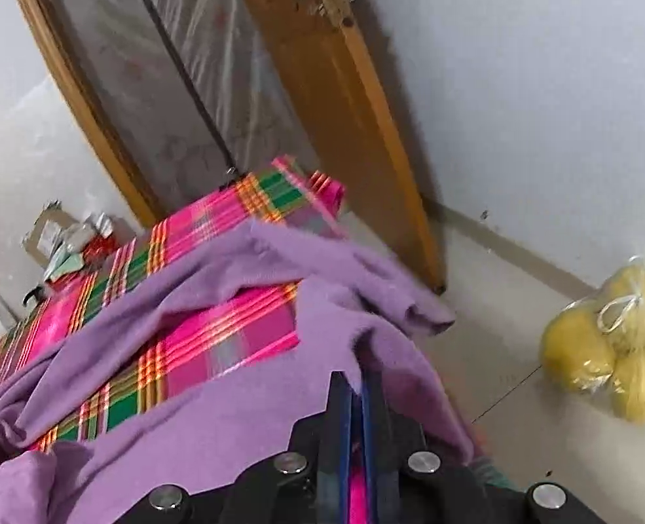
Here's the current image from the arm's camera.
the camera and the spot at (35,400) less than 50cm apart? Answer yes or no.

Yes

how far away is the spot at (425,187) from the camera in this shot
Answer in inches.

I'd say 58.9in.

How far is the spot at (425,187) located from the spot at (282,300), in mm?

approx 1315mm

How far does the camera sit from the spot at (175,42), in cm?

That's 153.7cm.

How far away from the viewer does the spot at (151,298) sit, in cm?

32.5cm from the camera.

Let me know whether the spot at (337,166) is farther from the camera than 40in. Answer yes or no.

Yes

